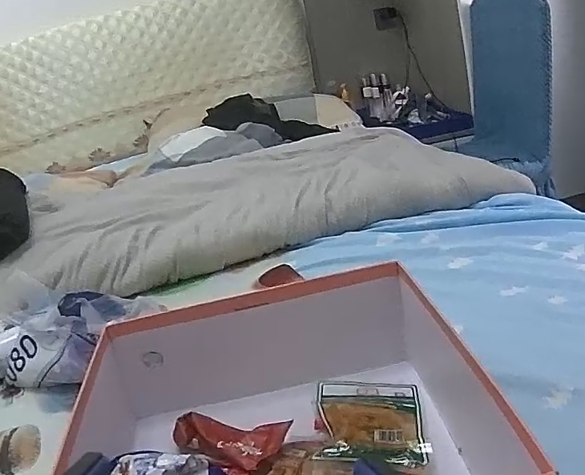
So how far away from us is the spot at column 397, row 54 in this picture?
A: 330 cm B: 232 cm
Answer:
B
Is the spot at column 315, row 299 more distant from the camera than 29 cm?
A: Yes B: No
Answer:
A
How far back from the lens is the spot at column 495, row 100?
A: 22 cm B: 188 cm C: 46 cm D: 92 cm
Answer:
B
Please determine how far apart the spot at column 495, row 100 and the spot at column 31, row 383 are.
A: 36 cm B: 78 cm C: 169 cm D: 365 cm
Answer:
C
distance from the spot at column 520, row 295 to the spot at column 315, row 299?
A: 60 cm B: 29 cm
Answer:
B
